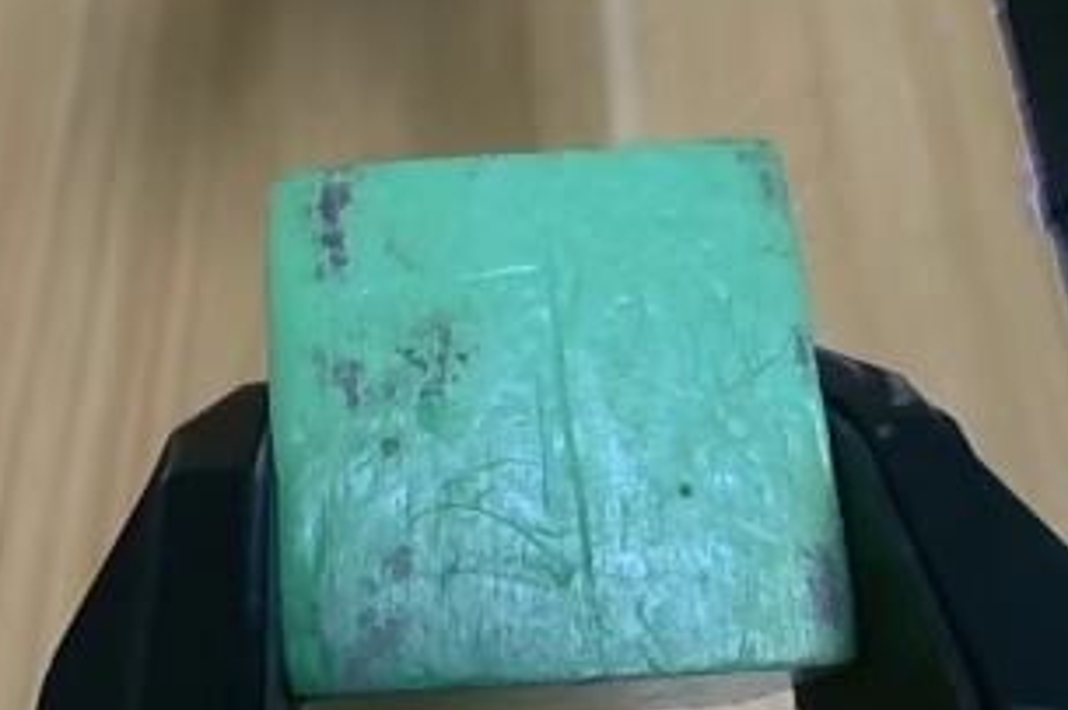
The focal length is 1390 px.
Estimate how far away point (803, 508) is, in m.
0.100
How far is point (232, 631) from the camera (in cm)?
9.0
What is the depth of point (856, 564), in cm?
10.0
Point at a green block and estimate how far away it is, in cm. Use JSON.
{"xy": [555, 445], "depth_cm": 10.3}
